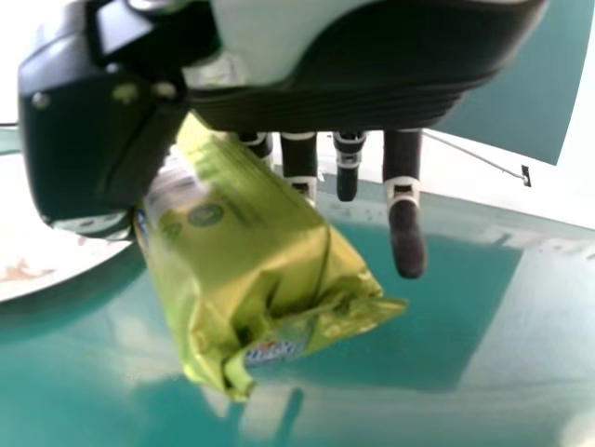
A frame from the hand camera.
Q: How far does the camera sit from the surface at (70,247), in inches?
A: ~8.7 inches
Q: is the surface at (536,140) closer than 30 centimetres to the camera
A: no
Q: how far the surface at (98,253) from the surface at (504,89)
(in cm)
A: ~67.8 centimetres
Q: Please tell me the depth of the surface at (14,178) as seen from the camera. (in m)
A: ~0.296 metres
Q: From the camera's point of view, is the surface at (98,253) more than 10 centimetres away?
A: yes
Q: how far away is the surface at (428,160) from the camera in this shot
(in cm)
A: ~57.7 centimetres
